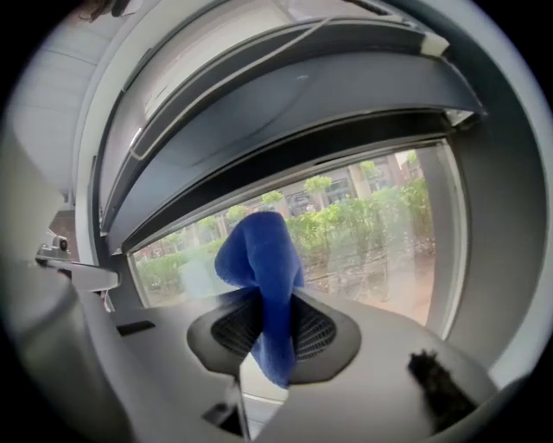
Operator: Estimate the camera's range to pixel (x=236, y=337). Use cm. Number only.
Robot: 6.5
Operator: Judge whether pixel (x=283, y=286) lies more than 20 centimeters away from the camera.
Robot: no
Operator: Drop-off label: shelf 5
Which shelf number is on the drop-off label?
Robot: The drop-off label says shelf 5.
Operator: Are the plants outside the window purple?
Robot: No, the plants outside the window are green.
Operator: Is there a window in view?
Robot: Yes, there is.
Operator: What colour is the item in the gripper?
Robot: Blue
